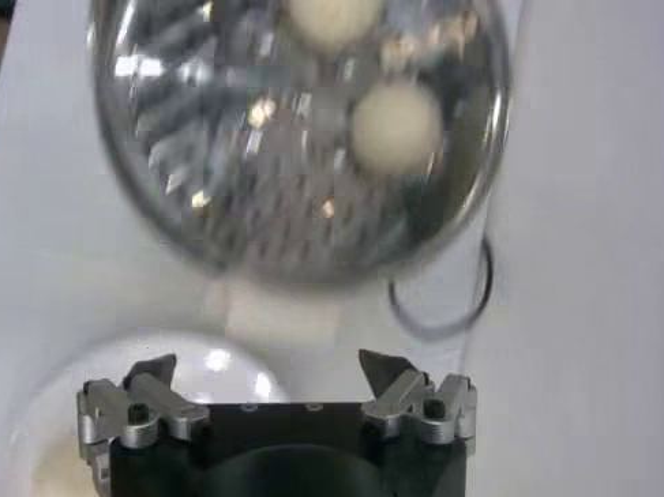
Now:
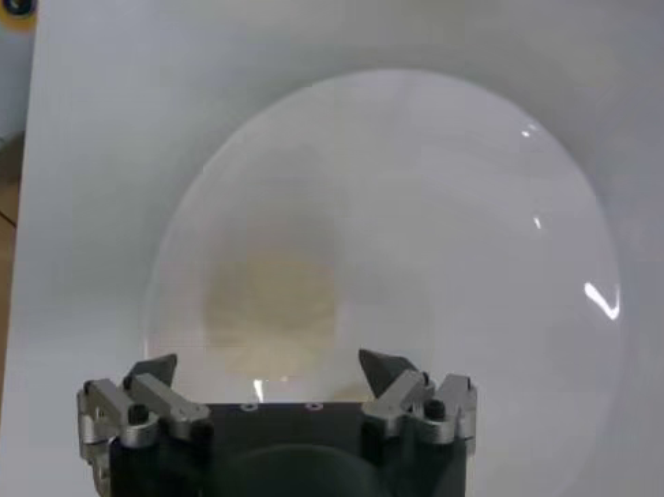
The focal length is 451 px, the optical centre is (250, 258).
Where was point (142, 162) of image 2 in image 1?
[7, 373]
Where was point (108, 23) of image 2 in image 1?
out of view
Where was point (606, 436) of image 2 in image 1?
out of view
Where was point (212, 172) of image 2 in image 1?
[47, 388]
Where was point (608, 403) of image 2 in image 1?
out of view
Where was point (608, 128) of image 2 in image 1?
[319, 351]
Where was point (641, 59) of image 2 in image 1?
[341, 310]
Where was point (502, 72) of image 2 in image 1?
[249, 318]
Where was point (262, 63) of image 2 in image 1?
[91, 314]
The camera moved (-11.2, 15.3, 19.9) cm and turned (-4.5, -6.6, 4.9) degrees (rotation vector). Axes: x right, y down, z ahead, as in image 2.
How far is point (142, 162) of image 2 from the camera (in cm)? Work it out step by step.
In image 1: (7, 373)
Lens distortion: small
Corrected for the turn = (7, 373) rotated by (4.5, 6.6, -4.9) degrees = (82, 348)
Shift in y = 348 - 162 = 186 px
Pixels from centre = 348 - 258 = 90 px
Depth = (focal length · move down - pixels from centre · move ahead) / shift = (451 · 15.3 - 90 · 19.9) / 186 = (6900.3 - 1791) / 186 = 5109.3 / 186 = 27.5 cm
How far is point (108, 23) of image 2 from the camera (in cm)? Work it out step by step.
In image 1: out of view, so can't triangulate
Estimated depth ≈ 26.3 cm
